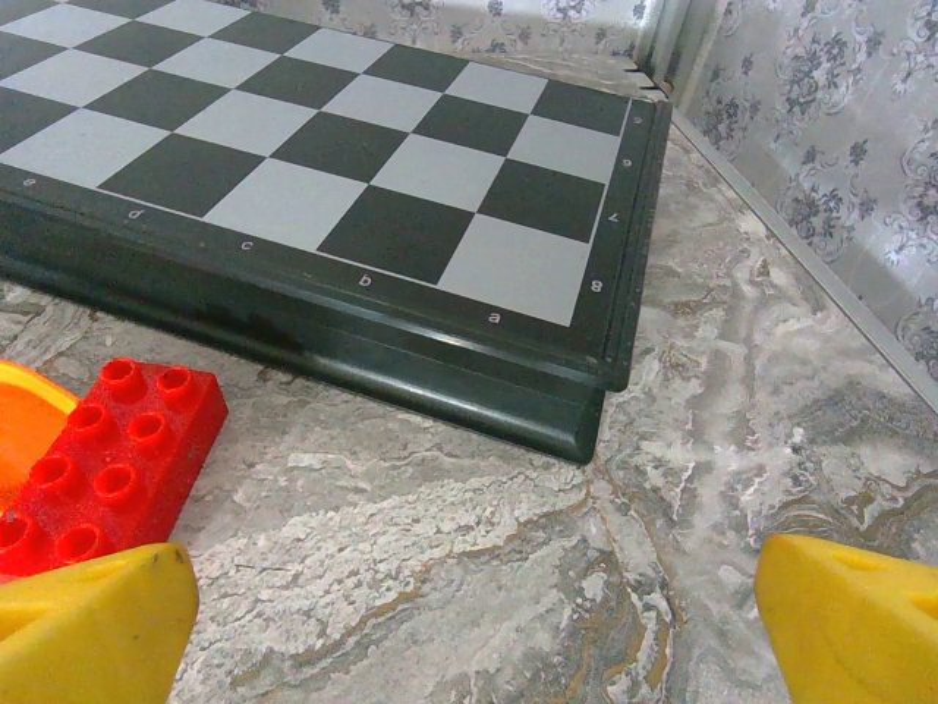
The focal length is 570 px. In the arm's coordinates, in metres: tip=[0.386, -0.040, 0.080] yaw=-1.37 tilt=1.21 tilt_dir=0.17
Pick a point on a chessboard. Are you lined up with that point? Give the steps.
Chessboard: at (408, 226)
Spot straight below the gripper: (455, 676)
Error right in the image ≈ -0.019 m
Error up in the image ≈ 0.121 m
Image right, in the arm's axes = (cos(yaw), sin(yaw)) = (cos(-1.37), sin(-1.37)) = (0.199, -0.980)
Image up, in the arm's axes = (-sin(yaw), cos(yaw)) = (0.980, 0.199)
Move = error right · image right + error up · image up = -0.019 · (0.199, -0.980) + 0.121 · (0.980, 0.199) = (0.115, 0.043) m
Target = tip + move = (0.386, -0.040) + (0.115, 0.043) = (0.501, 0.003) m
Length of the move = √(0.115² + 0.043²) = 0.123 m
Lined up (within 0.02 m)? 0.123 ≥ 0.02, so no
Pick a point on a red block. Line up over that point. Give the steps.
Red block: at (109, 490)
Spot straight below the gripper: (455, 676)
Error right in the image ≈ -0.087 m
Error up in the image ≈ 0.034 m
Image right, in the arm's axes = (cos(yaw), sin(yaw)) = (cos(-1.37), sin(-1.37)) = (0.199, -0.980)
Image up, in the arm's axes = (-sin(yaw), cos(yaw)) = (0.980, 0.199)
Move = error right · image right + error up · image up = -0.087 · (0.199, -0.980) + 0.034 · (0.980, 0.199) = (0.016, 0.092) m
Target = tip + move = (0.386, -0.040) + (0.016, 0.092) = (0.402, 0.052) m
Length of the move = √(0.016² + 0.092²) = 0.093 m
Lined up to begin with (within 0.02 m)? 0.093 ≥ 0.02, so no
